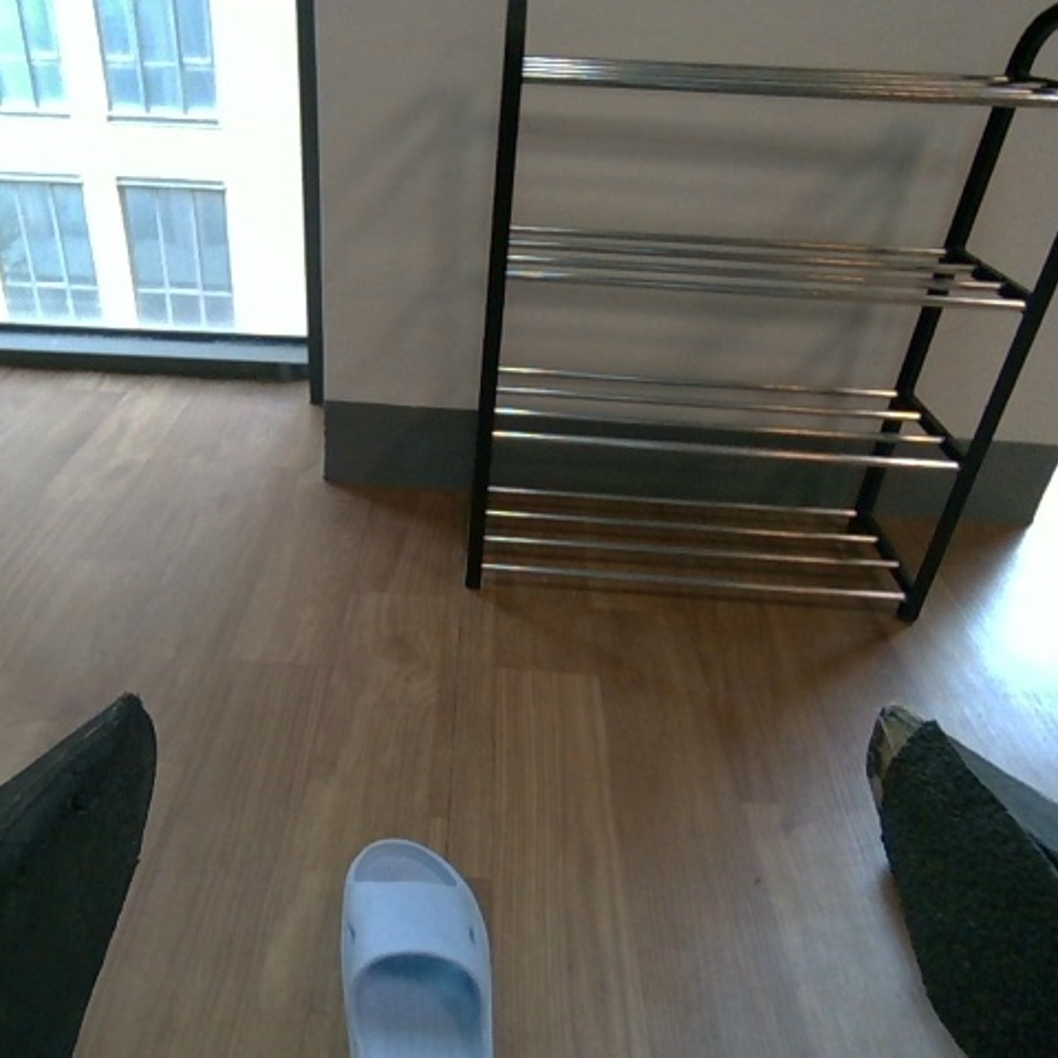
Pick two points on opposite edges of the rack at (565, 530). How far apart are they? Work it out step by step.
Actual span ~ 48.0 cm
Edge pixels: (490, 271), (1046, 311)
Span in pixels = sqrt((1046 - 490)**2 + (311 - 271)**2) = 557 px
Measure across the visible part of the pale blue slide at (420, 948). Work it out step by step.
Actual span ~ 9.8 cm
Edge pixels: (342, 948), (488, 948)
Span in pixels = 488 - 342 = 146 px
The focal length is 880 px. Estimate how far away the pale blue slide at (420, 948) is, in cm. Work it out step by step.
Depth = focal length * actual span / span in pixels = 880 * 9.8 / 146 = 59.1 cm
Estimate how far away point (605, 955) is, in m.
0.639
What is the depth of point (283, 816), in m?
0.730
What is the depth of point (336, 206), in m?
1.020
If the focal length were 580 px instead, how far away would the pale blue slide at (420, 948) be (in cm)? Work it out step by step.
Depth = focal length * actual span / span in pixels = 580 * 9.8 / 146 = 38.9 cm
